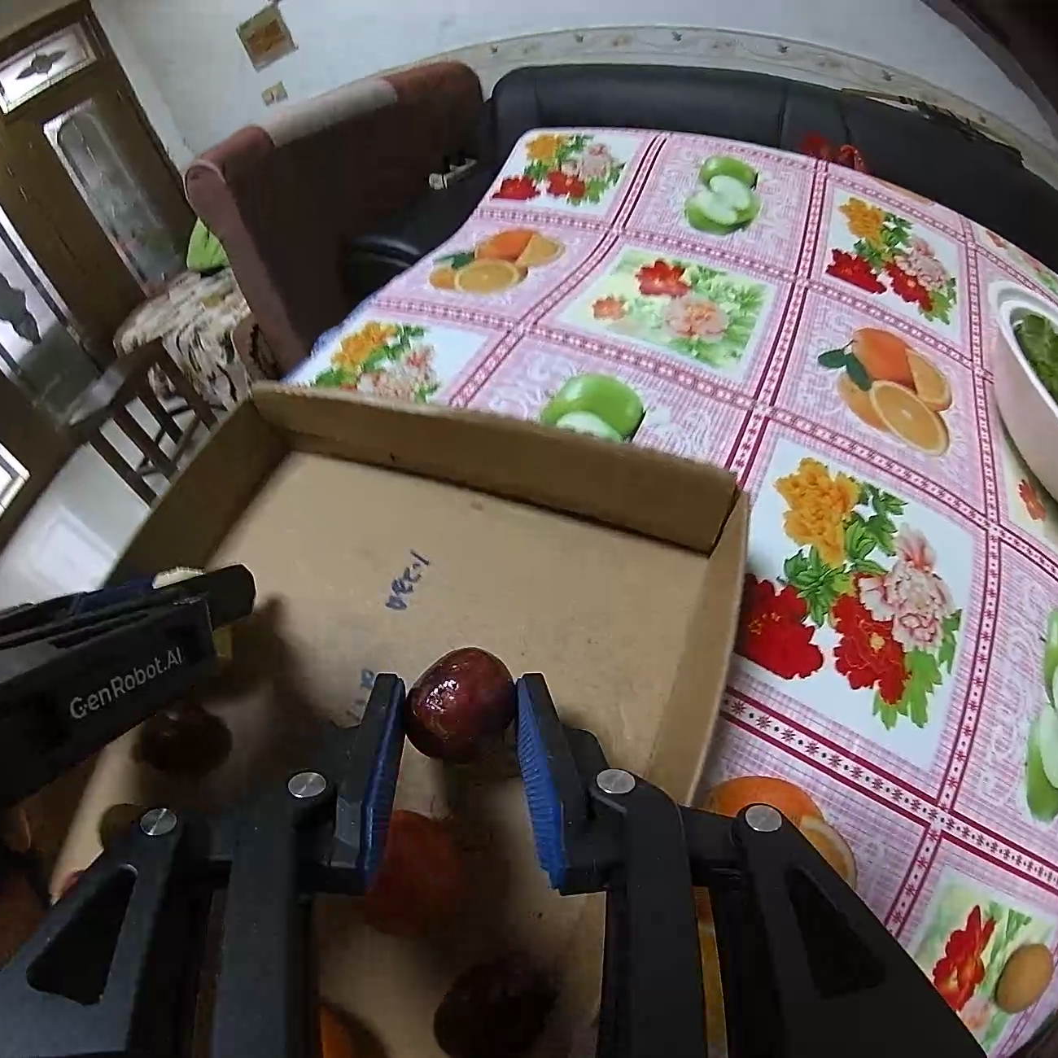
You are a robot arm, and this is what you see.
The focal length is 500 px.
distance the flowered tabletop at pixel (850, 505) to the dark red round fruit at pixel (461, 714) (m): 0.161
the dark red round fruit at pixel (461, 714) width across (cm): 2.9
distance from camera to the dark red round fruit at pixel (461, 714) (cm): 10.7
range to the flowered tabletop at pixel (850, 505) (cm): 14.4
